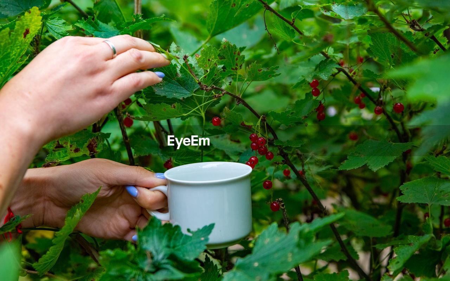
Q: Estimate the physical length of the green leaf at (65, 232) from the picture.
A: 3.6 inches
